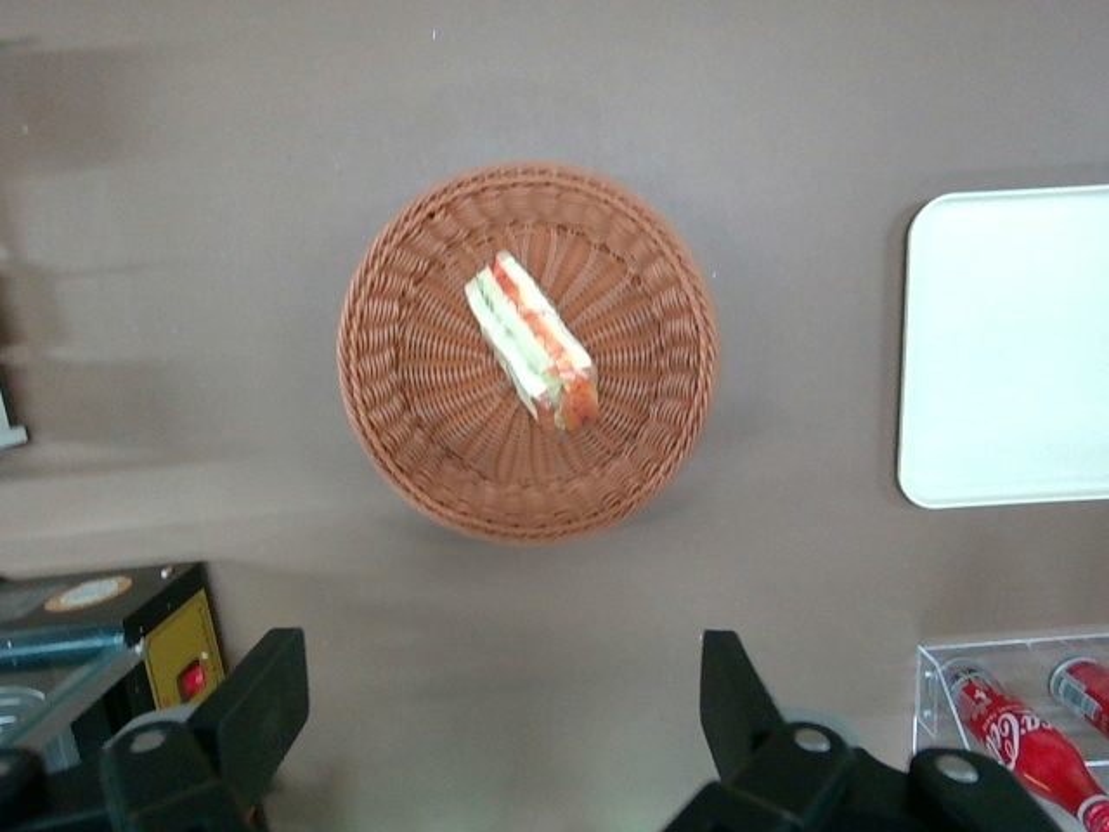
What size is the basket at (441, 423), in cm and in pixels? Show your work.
True size ≈ 29.2 cm
Opposite edges: (527, 163), (527, 543)
Size in the image = 543 − 163 = 380 px
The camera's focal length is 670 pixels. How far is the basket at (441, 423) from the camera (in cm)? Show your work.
Distance from the camera = focal length × true size / size in the image = 670 × 29.2 / 380 = 51.5 cm
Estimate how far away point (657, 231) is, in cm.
50.2
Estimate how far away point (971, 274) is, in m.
0.559
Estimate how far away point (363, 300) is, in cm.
51.1
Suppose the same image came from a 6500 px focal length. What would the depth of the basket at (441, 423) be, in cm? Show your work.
Distance from the camera = focal length × true size / size in the image = 6500 × 29.2 / 380 = 499.5 cm
